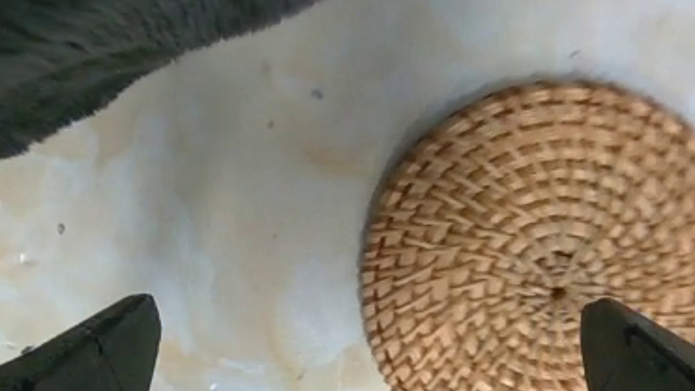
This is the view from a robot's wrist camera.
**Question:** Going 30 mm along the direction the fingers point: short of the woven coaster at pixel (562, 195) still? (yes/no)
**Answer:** yes

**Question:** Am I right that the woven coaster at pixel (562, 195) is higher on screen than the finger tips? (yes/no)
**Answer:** yes

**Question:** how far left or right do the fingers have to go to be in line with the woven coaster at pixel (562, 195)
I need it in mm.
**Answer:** 51 mm to the right

